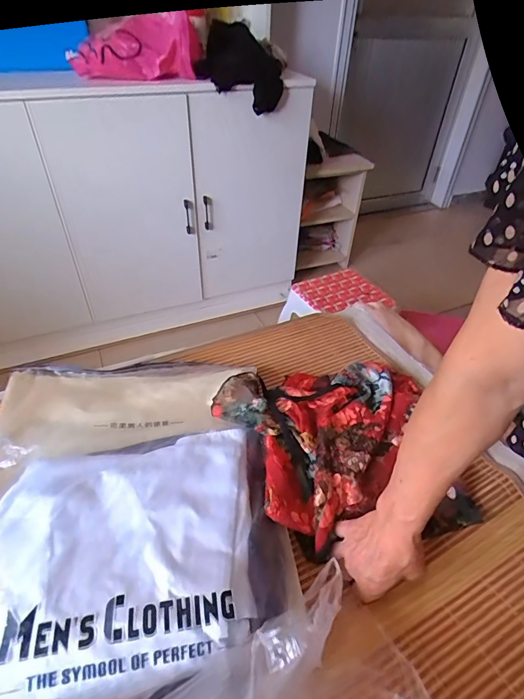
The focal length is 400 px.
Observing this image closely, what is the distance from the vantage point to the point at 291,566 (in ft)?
1.417

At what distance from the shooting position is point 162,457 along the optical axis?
50.3 cm

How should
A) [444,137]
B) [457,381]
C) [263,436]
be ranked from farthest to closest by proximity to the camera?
[444,137]
[263,436]
[457,381]

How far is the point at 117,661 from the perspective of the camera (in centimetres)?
34.7

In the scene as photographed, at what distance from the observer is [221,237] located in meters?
1.413

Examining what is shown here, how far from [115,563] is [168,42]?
125.0 cm

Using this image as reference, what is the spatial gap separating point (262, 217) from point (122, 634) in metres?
1.312

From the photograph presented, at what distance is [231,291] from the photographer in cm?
155.8

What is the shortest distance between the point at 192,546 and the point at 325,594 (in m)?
0.149

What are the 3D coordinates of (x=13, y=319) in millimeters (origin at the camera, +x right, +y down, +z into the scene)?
(-843, -100, 1358)

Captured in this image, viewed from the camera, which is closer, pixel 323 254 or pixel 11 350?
pixel 11 350

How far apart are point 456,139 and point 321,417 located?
7.819ft

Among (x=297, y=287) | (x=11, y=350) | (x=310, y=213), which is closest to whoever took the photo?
(x=297, y=287)

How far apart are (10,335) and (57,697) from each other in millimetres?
1267

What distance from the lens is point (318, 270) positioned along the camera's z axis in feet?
5.982

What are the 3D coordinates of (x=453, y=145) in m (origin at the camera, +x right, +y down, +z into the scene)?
(1.093, -1.161, 2.283)

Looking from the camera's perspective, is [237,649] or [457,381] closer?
[457,381]

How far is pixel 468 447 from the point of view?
33.5cm

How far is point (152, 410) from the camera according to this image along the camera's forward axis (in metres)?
0.585

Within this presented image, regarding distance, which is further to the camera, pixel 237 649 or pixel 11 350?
pixel 11 350

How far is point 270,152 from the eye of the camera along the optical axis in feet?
4.132

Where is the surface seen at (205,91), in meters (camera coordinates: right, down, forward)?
(-0.151, -0.685, 1.066)

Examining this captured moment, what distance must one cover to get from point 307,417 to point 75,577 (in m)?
0.319
